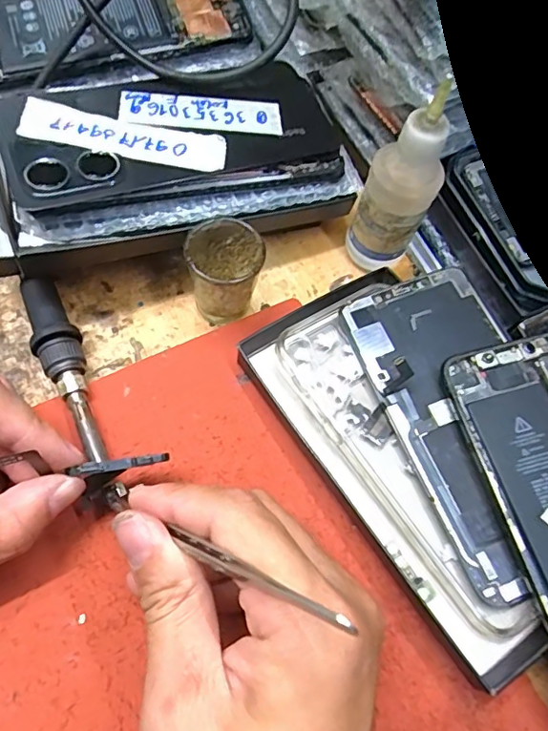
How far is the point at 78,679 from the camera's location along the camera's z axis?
0.685 feet

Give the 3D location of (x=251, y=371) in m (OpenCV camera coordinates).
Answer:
(-0.011, 0.003, 0.263)

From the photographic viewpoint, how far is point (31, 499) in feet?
0.649

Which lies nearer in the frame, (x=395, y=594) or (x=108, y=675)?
(x=108, y=675)

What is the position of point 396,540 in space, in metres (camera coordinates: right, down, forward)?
(0.053, 0.076, 0.232)

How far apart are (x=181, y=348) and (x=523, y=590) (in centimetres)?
18.7

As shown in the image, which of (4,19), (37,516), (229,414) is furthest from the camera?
(4,19)

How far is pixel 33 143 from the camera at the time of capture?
24.3cm

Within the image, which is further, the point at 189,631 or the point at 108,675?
the point at 108,675

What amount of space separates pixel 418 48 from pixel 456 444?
0.181m

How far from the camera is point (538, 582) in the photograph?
0.211 meters

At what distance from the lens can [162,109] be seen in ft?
0.881

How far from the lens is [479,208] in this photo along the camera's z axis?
11.11 inches

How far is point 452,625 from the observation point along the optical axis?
0.219m

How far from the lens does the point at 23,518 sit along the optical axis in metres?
0.194

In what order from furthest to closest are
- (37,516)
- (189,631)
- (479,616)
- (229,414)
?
1. (229,414)
2. (479,616)
3. (37,516)
4. (189,631)

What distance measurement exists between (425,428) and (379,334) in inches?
2.05

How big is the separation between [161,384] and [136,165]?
0.338 ft

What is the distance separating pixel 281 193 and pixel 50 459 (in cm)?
16.9

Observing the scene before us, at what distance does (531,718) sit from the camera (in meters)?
0.220

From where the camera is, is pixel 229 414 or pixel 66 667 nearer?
pixel 66 667

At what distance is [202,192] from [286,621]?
19.7cm

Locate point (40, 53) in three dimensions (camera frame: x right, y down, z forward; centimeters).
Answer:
(-13.1, -17.5, 30.0)
